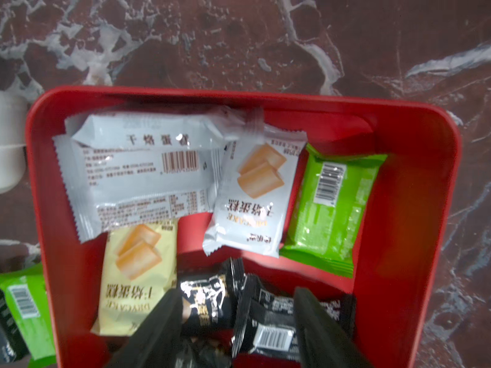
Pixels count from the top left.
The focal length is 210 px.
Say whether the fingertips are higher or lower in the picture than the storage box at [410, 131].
lower

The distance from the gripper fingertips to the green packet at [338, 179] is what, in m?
0.09

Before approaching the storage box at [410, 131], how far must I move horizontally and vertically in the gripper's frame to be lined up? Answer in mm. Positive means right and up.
[+89, +62]

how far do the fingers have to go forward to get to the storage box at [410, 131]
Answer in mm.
44

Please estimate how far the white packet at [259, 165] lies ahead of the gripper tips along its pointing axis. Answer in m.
0.06

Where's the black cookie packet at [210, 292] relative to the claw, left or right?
left

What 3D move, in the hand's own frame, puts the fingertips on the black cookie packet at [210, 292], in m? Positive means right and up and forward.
[-0.02, -0.04, +0.04]

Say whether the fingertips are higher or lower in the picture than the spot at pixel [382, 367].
higher

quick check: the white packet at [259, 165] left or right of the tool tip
right

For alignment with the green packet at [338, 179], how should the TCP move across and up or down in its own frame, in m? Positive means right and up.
[+0.07, +0.03]

